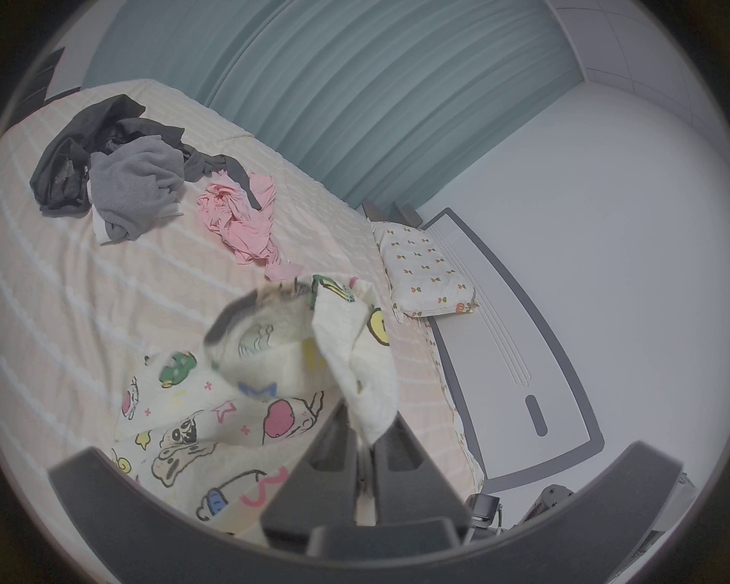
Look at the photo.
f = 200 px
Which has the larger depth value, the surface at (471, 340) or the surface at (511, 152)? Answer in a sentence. The surface at (511, 152) is deeper.
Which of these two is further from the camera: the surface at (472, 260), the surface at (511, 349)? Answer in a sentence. The surface at (472, 260) sits farther back.
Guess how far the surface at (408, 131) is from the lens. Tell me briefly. Estimated at 108.8 centimetres.
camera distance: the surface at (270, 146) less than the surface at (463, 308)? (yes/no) no
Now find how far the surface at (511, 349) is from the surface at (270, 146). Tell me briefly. Roughly 172.0 centimetres.
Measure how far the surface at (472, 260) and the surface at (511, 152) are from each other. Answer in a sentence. I'd say 95.7 centimetres.
